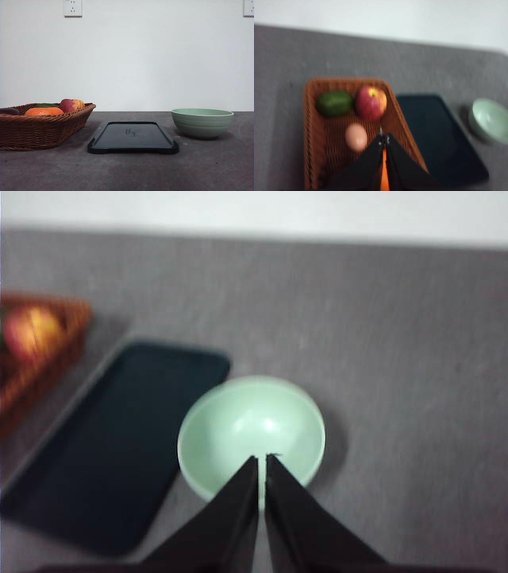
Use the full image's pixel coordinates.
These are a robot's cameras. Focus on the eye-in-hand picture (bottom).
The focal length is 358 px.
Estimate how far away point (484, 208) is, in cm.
52.9
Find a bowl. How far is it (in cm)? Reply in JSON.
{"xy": [250, 430], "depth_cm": 40.2}
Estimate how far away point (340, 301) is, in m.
0.52
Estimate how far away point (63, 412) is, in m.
0.44
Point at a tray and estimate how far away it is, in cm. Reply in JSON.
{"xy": [112, 446], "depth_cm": 39.9}
